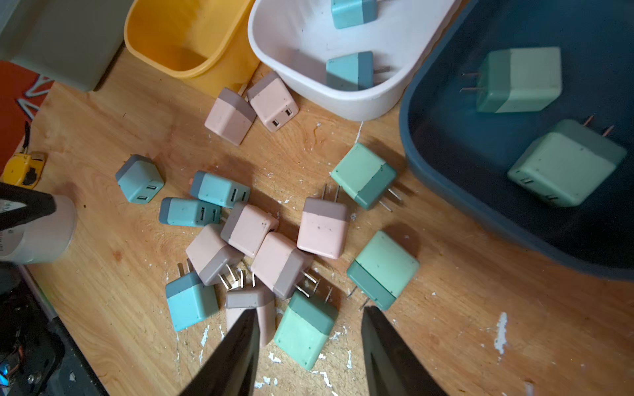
[request] Relative to where the dark blue bin near (463, 146) is in the frame, is the mint green plug near (520, 73) up or down?
[reply] up
[request] For moving the white bin near (296, 39) to the light blue plug near (139, 180), state the direction in the image: up or down.
[reply] down
[request] Seen in this image, does the dark blue bin near (463, 146) lie left or right of the gripper?
[reply] right
[request] Sideways direction to move the gripper away from the light blue plug near (139, 180)?
[reply] right
[request] camera-relative depth of the white bin near (296, 39) versus the mint green plug near (520, 73): farther or closer?
[reply] farther
